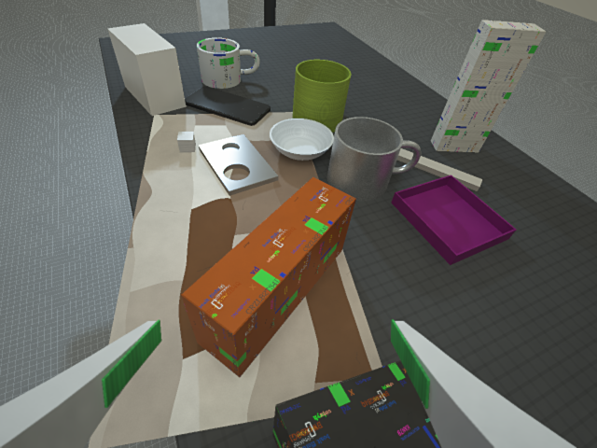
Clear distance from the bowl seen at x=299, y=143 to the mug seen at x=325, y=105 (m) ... 0.007
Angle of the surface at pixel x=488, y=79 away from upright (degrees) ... 0
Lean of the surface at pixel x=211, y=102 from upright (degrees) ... 90
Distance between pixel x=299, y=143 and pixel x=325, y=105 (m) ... 0.071
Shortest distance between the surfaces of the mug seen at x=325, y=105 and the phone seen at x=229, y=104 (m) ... 0.042
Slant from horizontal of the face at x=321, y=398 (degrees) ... 32
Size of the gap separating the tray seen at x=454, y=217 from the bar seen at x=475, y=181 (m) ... 0.013
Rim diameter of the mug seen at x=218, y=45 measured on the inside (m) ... 0.069
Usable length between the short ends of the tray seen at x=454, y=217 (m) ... 0.111
